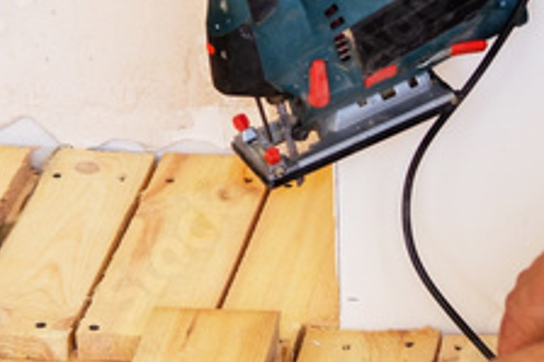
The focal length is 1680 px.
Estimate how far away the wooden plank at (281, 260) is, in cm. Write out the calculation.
Opposite edges: (285, 186), (292, 353)
Real size ≈ 25.1 cm
Size in the image = √((292 - 285)² + (353 - 186)²) = 167 px
Distance from the camera = focal length · real size / size in the image = 1680 · 25.1 / 167 = 252.5 cm
